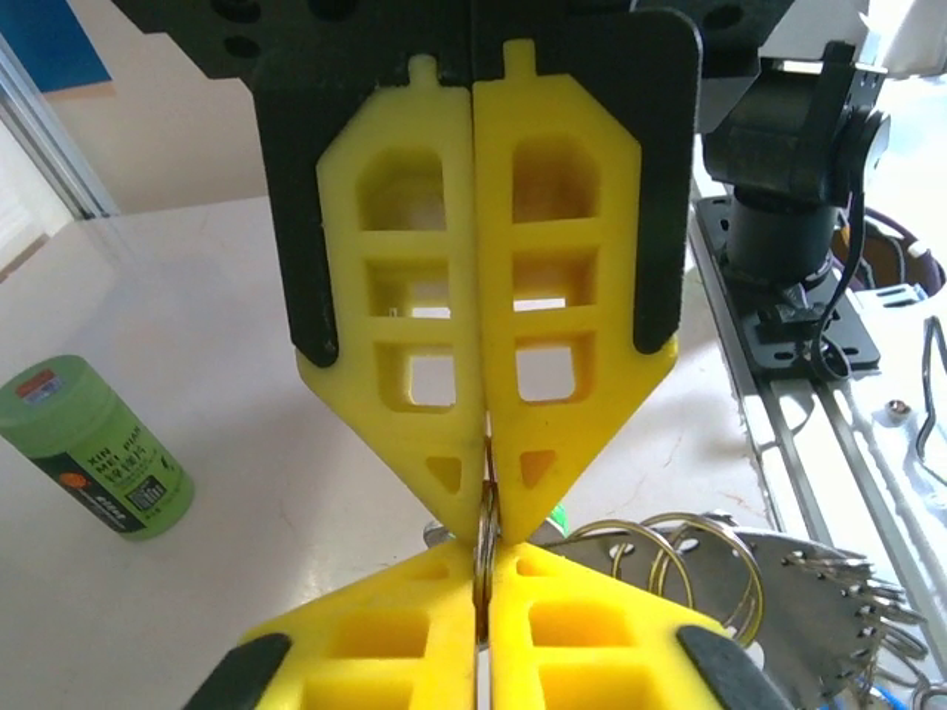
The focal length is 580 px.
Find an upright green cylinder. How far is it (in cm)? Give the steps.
Location: (96, 469)
Edge pixels: (19, 374), (170, 526)
Size in the image = √((170 − 19)² + (526 − 374)²) = 214 px
True size ≈ 11.4 cm
Distance = focal length × true size / size in the image = 580 × 11.4 / 214 = 30.9 cm
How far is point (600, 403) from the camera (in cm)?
7.8
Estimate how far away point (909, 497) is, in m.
0.274
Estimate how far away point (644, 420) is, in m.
0.335
